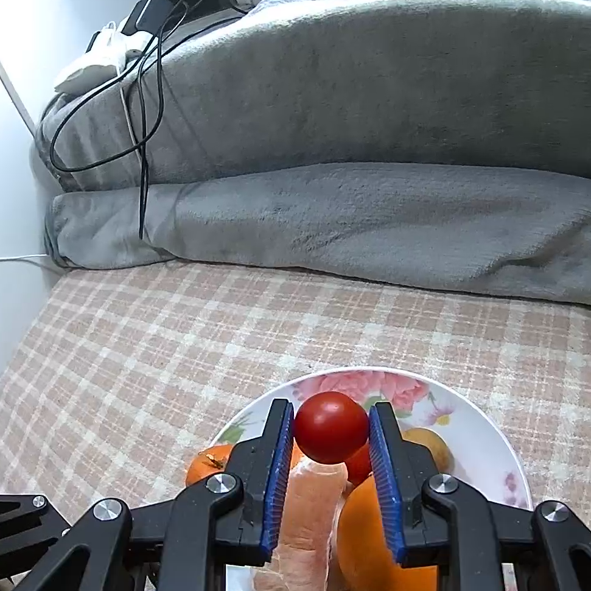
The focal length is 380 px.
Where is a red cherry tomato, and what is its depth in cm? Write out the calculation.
Position in the image: (332, 434)
Edges: (302, 452), (357, 402)
Size in the image = √((357 - 302)² + (452 - 402)²) = 74 px
Actual size ≈ 2.5 cm
Depth = focal length · actual size / size in the image = 380 · 2.5 / 74 = 12.8 cm
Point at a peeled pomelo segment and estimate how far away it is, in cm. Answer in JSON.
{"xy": [299, 566], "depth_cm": 14.1}
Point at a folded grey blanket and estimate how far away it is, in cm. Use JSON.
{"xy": [445, 225], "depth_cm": 24.9}
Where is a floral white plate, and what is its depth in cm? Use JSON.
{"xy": [470, 431], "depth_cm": 17.5}
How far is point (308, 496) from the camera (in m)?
0.150
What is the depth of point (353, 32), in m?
0.190
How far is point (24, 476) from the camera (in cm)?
24.8
